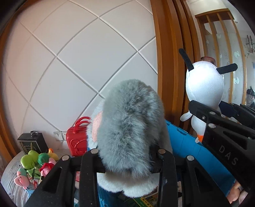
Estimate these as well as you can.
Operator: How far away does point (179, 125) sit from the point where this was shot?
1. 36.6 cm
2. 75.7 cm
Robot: 2. 75.7 cm
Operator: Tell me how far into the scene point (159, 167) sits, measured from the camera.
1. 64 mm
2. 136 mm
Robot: 1. 64 mm
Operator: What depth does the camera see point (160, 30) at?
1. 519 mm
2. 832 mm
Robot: 1. 519 mm
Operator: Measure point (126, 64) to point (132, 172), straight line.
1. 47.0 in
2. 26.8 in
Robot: 2. 26.8 in
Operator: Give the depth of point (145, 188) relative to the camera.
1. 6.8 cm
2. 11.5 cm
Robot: 1. 6.8 cm
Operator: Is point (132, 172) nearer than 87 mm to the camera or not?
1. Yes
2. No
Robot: 1. Yes
